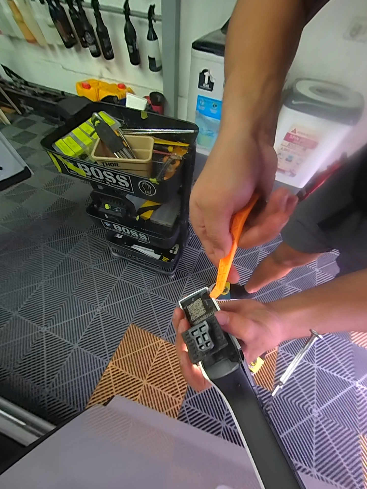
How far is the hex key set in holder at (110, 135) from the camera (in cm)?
50.3
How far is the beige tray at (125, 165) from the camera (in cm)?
51.0
